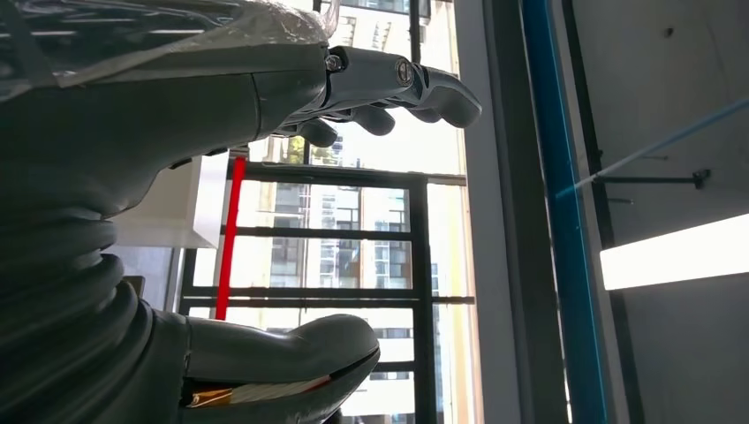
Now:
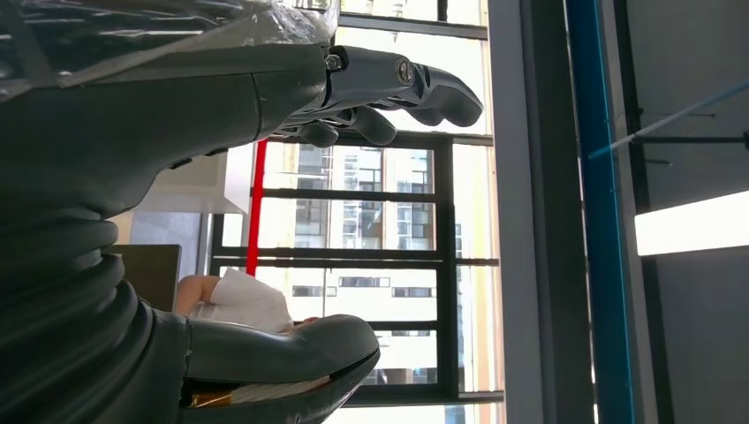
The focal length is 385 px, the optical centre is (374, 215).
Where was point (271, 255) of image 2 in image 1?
[244, 295]
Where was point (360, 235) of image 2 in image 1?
[337, 275]
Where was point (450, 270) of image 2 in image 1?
[426, 310]
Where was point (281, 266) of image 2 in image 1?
[255, 306]
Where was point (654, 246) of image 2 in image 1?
[619, 280]
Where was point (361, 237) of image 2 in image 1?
[338, 276]
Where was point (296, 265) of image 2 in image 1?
[270, 305]
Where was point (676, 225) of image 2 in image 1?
[637, 260]
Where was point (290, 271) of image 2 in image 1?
[264, 311]
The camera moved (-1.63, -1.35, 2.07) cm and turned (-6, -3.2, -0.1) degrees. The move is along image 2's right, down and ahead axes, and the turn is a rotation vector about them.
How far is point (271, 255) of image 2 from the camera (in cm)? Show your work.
Match in image 1: (244, 295)
Lens distortion: small
With the camera's turn undone = (244, 295) rotated by (6, 3.2, 0.1) degrees = (269, 252)
Parallax in y = 252 - 255 = -3 px, too small to triangulate
Estimated depth ≈ 327.5 cm
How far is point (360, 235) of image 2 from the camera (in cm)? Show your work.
Match in image 1: (337, 275)
Lens distortion: small
With the camera's turn undone = (337, 275) rotated by (6, 3.2, 0.1) degrees = (359, 234)
Parallax in x = 359 - 360 = -1 px, too small to triangulate
Estimated depth ≈ 331.4 cm
